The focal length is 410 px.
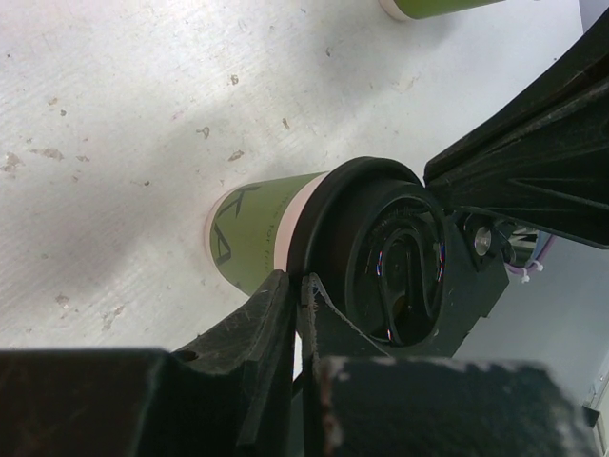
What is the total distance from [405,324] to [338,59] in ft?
0.66

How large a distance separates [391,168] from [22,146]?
16.7 cm

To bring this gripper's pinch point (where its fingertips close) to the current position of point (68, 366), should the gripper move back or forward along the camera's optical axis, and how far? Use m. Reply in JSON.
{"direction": "back", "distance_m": 0.116}

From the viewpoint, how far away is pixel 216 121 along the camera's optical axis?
0.800ft

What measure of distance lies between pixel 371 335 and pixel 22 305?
0.542ft

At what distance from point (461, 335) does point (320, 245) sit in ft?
1.09

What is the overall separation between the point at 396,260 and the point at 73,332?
0.17 m

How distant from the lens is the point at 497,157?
0.517ft

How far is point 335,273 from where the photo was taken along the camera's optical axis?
0.15 m

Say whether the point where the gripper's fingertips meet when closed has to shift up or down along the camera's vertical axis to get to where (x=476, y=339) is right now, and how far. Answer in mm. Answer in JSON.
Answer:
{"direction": "down", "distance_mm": 103}

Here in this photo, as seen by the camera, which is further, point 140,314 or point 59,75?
point 140,314

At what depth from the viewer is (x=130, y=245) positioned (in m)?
0.22

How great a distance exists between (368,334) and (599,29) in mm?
133

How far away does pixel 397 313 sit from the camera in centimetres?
16.7

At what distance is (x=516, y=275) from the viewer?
482mm

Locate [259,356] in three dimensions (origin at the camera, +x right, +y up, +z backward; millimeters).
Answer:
(-8, -24, -75)

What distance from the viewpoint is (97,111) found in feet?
0.68

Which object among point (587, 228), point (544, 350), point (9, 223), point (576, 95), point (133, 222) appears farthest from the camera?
point (544, 350)

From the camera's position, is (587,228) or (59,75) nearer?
(587,228)

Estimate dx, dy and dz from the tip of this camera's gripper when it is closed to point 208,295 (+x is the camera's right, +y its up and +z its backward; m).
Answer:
(-0.056, -0.023, -0.104)

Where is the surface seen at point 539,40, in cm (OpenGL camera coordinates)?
(26.4, 21.1, -45.7)

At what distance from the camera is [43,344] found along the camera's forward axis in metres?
0.20

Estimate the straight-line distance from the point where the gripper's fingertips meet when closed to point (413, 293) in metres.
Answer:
0.05

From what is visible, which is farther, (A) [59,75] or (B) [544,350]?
(B) [544,350]

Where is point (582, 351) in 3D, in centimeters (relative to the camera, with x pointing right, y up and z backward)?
(45.4, -20.1, -65.4)

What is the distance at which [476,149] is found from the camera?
17.1 centimetres

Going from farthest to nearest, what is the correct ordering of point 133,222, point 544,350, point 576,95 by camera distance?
point 544,350, point 133,222, point 576,95
